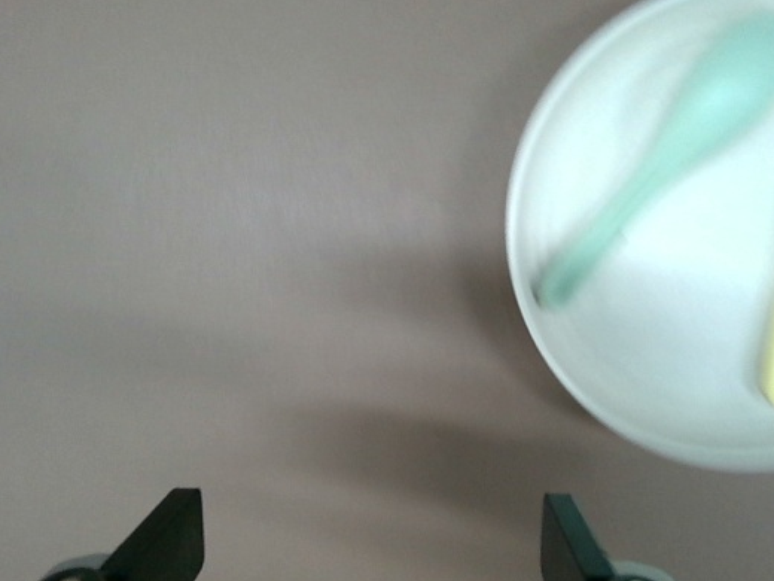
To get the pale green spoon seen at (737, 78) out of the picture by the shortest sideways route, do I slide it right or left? Right.
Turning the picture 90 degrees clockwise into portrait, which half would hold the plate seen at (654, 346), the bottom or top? Bottom.
